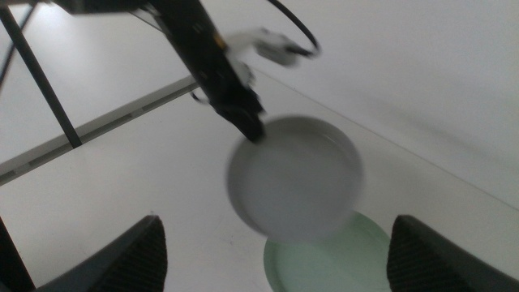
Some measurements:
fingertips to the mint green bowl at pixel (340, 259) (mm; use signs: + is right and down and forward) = (105, 257, 327)
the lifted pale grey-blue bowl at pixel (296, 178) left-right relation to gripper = right
